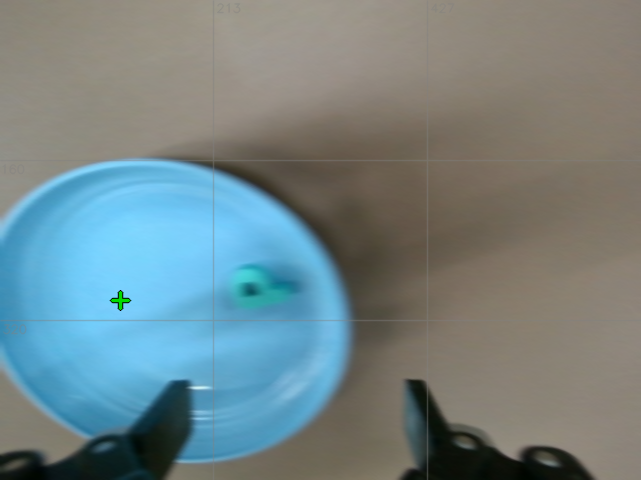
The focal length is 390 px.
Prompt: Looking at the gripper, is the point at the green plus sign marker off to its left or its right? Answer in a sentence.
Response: To reach the point at the green plus sign marker, the hand has to go left.

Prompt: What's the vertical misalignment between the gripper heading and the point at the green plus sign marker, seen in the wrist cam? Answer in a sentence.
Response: In the gripper frame, the vertical correction needed to align with the point at the green plus sign marker is 2.4 cm up.

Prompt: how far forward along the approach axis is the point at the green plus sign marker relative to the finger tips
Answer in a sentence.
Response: For the fingertips to be even with the point at the green plus sign marker, the arm must advance 6.5 cm.

